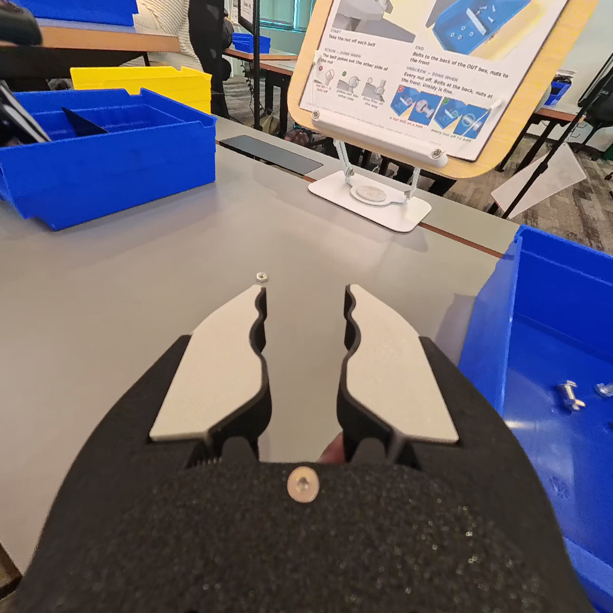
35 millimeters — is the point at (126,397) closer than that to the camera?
no
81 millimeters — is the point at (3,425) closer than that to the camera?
no
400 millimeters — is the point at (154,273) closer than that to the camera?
yes
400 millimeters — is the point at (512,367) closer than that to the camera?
yes
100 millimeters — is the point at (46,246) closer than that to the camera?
no
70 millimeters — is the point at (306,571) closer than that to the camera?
yes
